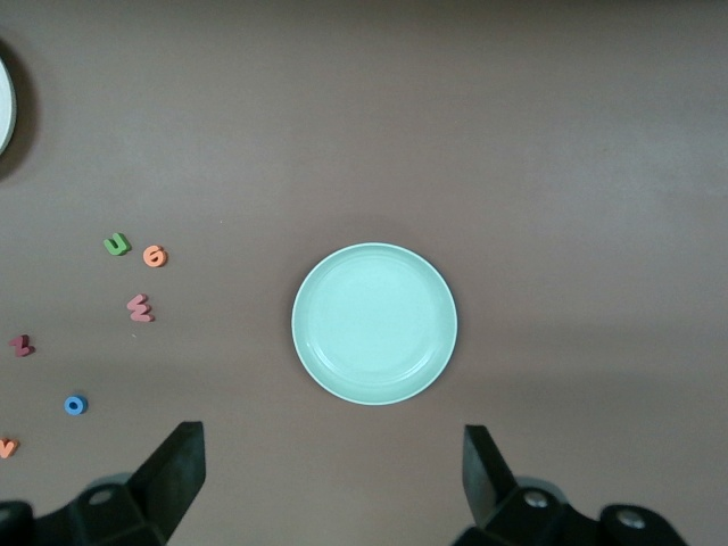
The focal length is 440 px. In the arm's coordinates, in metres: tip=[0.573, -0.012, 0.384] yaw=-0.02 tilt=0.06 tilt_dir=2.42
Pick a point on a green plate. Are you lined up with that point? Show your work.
Green plate: pixel (374, 323)
Where the gripper would land: (368, 299)
Gap right in the picture: about 0.008 m
Gap up in the picture: about -0.031 m
Picture right, in the arm's axes = (cos(yaw), sin(yaw)) = (cos(-0.02), sin(-0.02)) = (1.000, -0.020)
Picture up, in the arm's axes = (-sin(yaw), cos(yaw)) = (0.020, 1.000)
Move = gap right * picture right + gap up * picture up = 0.008 * (1.000, -0.020) + (-0.031) * (0.020, 1.000) = (0.007, -0.031) m
Goal = tip + move = (0.573, -0.012) + (0.007, -0.031) = (0.580, -0.043) m
Distance to move = sqrt(0.007^2 + (-0.031)^2) = 0.032 m
Lined up (within 0.02 m)? 0.032 >= 0.02, so no
